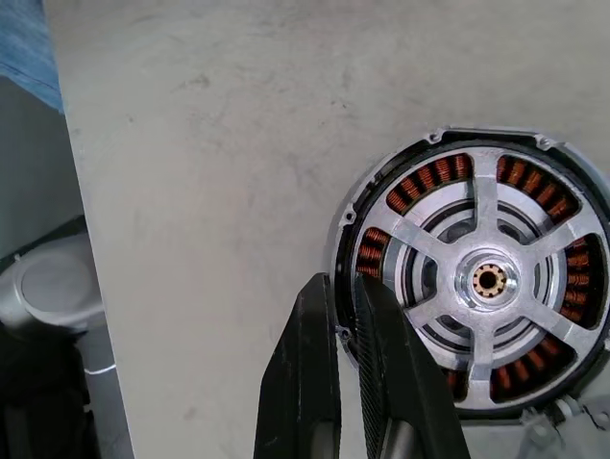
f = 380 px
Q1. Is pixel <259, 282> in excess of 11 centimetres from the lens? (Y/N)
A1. Y

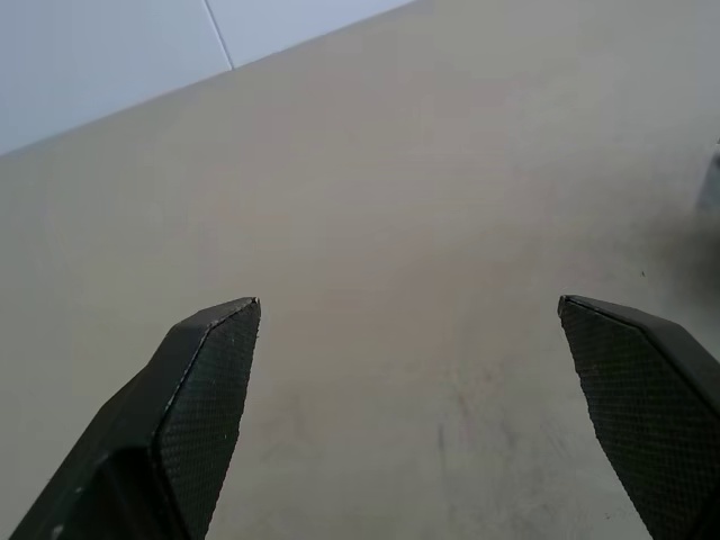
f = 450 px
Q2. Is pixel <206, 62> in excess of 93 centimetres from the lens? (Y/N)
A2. N

